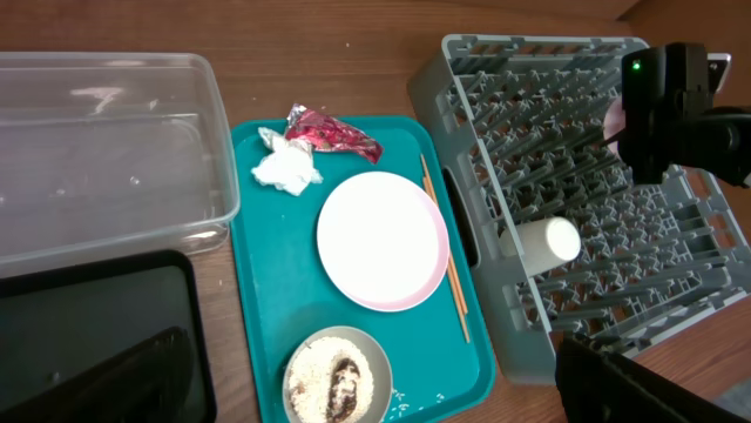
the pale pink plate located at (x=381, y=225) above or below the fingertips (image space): Above
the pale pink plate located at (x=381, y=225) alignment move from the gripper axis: 0.7 cm right / 17.4 cm down
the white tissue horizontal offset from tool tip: 11.2 cm left
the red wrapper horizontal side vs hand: Left
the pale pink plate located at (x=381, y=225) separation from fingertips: 42.9 cm
